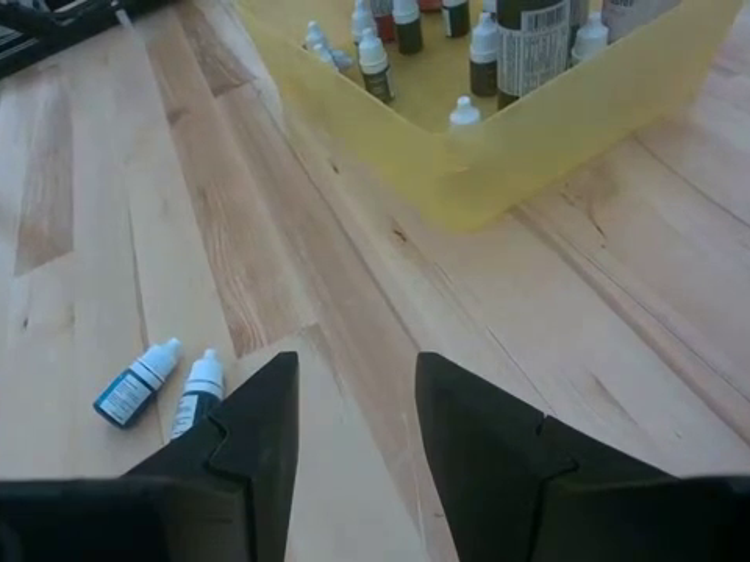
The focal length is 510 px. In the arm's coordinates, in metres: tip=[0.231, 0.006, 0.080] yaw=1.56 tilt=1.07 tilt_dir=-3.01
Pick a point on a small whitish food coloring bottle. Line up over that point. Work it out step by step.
Small whitish food coloring bottle: at (375, 69)
Going straight down, the gripper lands at: (410, 506)
Gap right in the picture ≈ 0.012 m, ignoring height (the point only appears left of the landing spot because of the viewpoint)
Gap up in the picture ≈ 0.258 m
Picture right, in the arm's axes = (cos(yaw), sin(yaw)) = (cos(1.56), sin(1.56)) = (0.011, 1.000)
Picture up, in the arm's axes = (-sin(yaw), cos(yaw)) = (-1.000, 0.011)
Move = gap right · picture right + gap up · picture up = 0.012 · (0.011, 1.000) + 0.258 · (-1.000, 0.011) = (-0.258, 0.015) m
New position = tip + move = (0.231, 0.006) + (-0.258, 0.015) = (-0.027, 0.021) m
Distance to move = √((-0.258)² + 0.015²) = 0.258 m
Lined up to begin with (within 0.02 m)? 0.258 ≥ 0.02, so no
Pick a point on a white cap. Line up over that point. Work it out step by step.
White cap: at (486, 55)
Going straight down, the gripper lands at: (410, 506)
Gap right in the picture ≈ 0.077 m
Gap up in the picture ≈ 0.238 m
Picture right, in the arm's axes = (cos(yaw), sin(yaw)) = (cos(1.56), sin(1.56)) = (0.011, 1.000)
Picture up, in the arm's axes = (-sin(yaw), cos(yaw)) = (-1.000, 0.011)
Move = gap right · picture right + gap up · picture up = 0.077 · (0.011, 1.000) + 0.238 · (-1.000, 0.011) = (-0.237, 0.080) m
New position = tip + move = (0.231, 0.006) + (-0.237, 0.080) = (-0.006, 0.086) m
Distance to move = √((-0.237)² + 0.080²) = 0.250 m
Lined up to begin with (within 0.02 m)? 0.250 ≥ 0.02, so no
